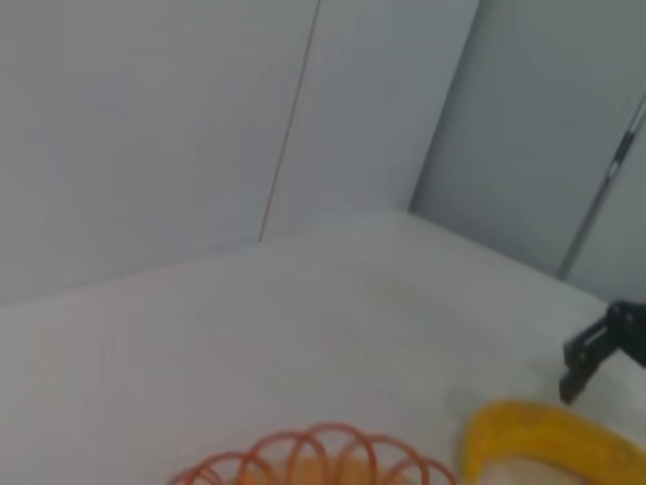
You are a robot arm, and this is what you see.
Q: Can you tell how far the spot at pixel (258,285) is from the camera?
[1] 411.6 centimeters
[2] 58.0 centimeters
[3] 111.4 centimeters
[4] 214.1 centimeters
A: 2
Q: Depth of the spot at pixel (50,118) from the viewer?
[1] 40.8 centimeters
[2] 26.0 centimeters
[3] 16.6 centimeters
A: 1
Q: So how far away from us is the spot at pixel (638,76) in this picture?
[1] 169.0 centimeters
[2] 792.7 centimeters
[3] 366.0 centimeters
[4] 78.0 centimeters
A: 4
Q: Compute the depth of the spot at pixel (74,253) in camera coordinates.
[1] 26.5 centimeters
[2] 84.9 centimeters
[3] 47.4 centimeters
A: 3
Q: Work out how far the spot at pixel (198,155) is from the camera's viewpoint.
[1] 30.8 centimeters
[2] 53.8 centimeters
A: 2
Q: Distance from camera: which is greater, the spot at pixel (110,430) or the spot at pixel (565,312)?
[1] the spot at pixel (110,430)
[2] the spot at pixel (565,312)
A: 2
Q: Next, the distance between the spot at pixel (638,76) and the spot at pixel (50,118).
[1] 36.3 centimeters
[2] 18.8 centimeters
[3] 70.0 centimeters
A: 3
